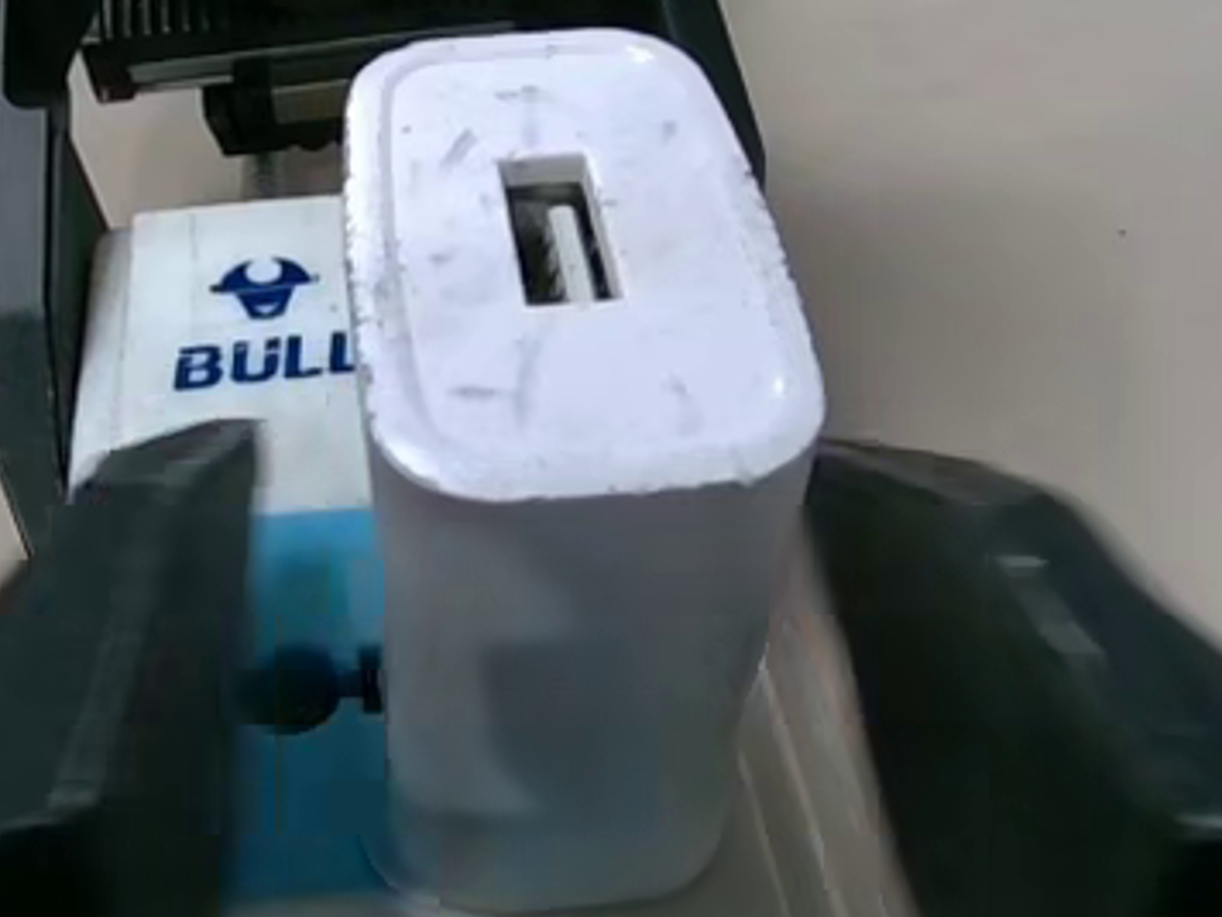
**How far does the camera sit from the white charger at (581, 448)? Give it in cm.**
8.1 cm.

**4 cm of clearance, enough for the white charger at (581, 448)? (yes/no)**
yes

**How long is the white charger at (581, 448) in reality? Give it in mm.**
Best guess, 67 mm.

